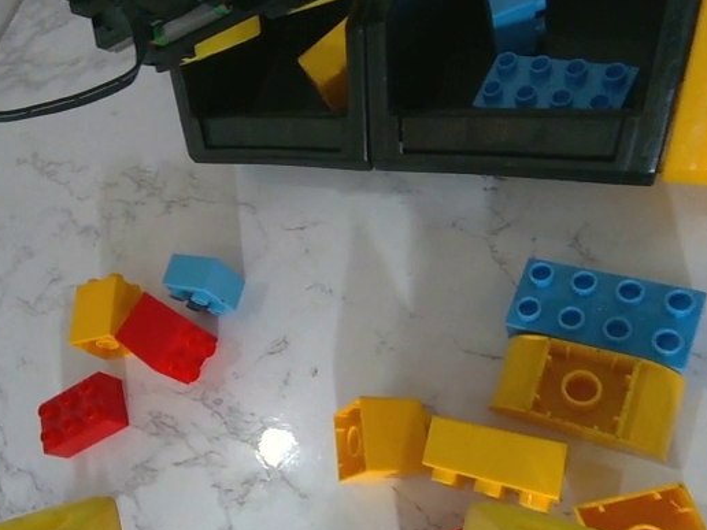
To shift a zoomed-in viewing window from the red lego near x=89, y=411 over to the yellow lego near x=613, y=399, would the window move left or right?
right

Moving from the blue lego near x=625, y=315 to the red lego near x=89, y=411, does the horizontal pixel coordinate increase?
no

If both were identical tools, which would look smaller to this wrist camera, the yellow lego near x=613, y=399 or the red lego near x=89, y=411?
the red lego

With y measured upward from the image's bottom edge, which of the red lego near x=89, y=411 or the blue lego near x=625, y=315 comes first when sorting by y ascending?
the red lego

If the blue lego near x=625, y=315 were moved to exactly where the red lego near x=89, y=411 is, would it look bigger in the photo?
no

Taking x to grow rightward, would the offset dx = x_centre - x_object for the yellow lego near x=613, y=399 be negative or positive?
negative

